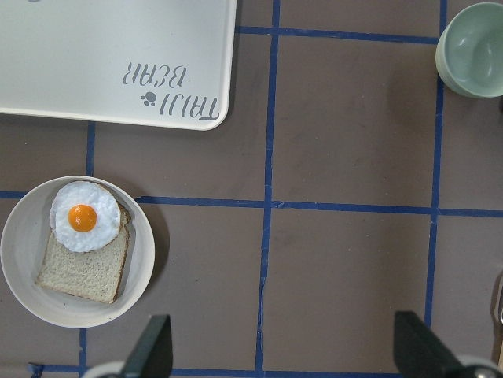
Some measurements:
Query: Which half, bottom or top, does the fried egg at pixel (84, 216) occupy after the frame is given a three-quarter turn clockwise?
Result: bottom
Query: If the gripper moved right, as seen from its wrist camera, would that carry it toward the fried egg at pixel (84, 216)?
Result: no
